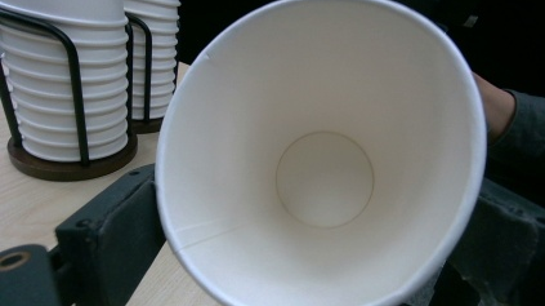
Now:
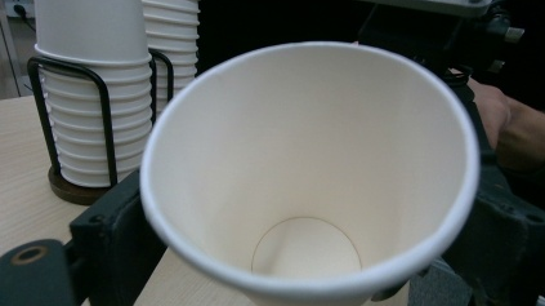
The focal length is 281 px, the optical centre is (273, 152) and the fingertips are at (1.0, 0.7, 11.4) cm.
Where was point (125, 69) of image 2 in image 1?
[98, 30]
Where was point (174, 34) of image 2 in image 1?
out of view
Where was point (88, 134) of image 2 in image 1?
[54, 102]
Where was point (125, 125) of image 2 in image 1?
[98, 94]
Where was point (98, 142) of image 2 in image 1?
[66, 112]
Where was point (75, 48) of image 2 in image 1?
[37, 0]
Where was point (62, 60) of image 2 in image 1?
[22, 13]
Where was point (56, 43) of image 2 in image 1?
out of view
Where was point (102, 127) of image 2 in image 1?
[71, 94]
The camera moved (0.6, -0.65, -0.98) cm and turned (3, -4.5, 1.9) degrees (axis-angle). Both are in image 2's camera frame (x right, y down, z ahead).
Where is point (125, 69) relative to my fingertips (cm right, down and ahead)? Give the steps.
Match in image 1: (98, 30)
Lens distortion: small
Without the rotation = (98, 30) rotated by (-3, 4.5, -1.9) degrees = (127, 57)
Parallax in y = 57 - 69 = -12 px
Pixels from centre = 57 - 152 = -95 px
Depth = (focal length * move down - pixels from centre * move ahead) / parallax = (281 * (-0.65) - (-95) * (-0.98)) / (-12) = (-182.65 - 93.1) / (-12) = -275.75 / (-12) = 23.0 cm
Right of the camera = (x - centre x) * depth / focal length = (125 - 273) * 23.0 / 281 = -12.1 cm
Down from the camera = (y - centre y) * depth / focal length = (69 - 152) * 23.0 / 281 = -6.8 cm
Offset = (right, down, depth) - fingertips = (-12.1, -6.8, 23.0) - (1.0, 0.7, 11.4) = (-13.1, -7.5, 11.6) cm
Between the fingers? no
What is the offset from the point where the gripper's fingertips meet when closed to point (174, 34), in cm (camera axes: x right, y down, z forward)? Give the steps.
Match in image 1: out of view, so can't triangulate
Estimated depth ≈ 30.4 cm
Right of the camera ≈ -10.8 cm
Down from the camera ≈ -12.9 cm
Offset = (right, down, depth) - fingertips = (-10.8, -12.9, 30.4) - (1.0, 0.7, 11.4) = (-11.8, -13.6, 19.0) cm
Between the fingers? no
